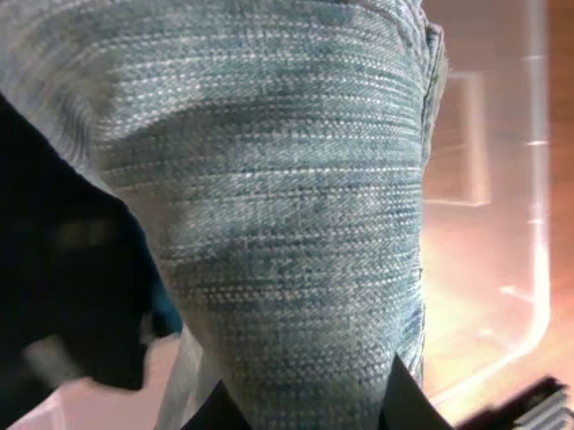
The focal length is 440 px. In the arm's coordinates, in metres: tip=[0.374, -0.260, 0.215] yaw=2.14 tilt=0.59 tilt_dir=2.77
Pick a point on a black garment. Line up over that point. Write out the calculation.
Black garment: pixel (19, 269)
Spot straight below the gripper: (160, 199)
Gap right in the picture ≈ -0.072 m
Gap up in the picture ≈ -0.019 m
Picture right, in the arm's axes = (cos(yaw), sin(yaw)) = (cos(2.14), sin(2.14)) = (-0.539, 0.842)
Picture up, in the arm's axes = (-sin(yaw), cos(yaw)) = (-0.842, -0.539)
Move = gap right × picture right + gap up × picture up = -0.072 × (-0.539, 0.842) + (-0.019) × (-0.842, -0.539) = (0.055, -0.050) m
New position = tip + move = (0.374, -0.260) + (0.055, -0.050) = (0.429, -0.310) m
Length of the move = √(0.055² + (-0.050)²) = 0.074 m
Lined up already (within 0.02 m)? 0.074 ≥ 0.02, so no
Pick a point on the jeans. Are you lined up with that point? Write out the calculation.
Jeans: pixel (219, 68)
Spot straight below the gripper: (160, 199)
Gap right in the picture ≈ -0.022 m, ignoring height (the point only appears right of the landing spot because of the viewpoint)
Gap up in the picture ≈ 0.055 m
Picture right, in the arm's axes = (cos(yaw), sin(yaw)) = (cos(2.14), sin(2.14)) = (-0.539, 0.842)
Picture up, in the arm's axes = (-sin(yaw), cos(yaw)) = (-0.842, -0.539)
Move = gap right × picture right + gap up × picture up = -0.022 × (-0.539, 0.842) + 0.055 × (-0.842, -0.539) = (-0.034, -0.048) m
New position = tip + move = (0.374, -0.260) + (-0.034, -0.048) = (0.340, -0.308) m
Length of the move = √((-0.034)² + (-0.048)²) = 0.059 m
Lined up (within 0.02 m)? 0.059 ≥ 0.02, so no
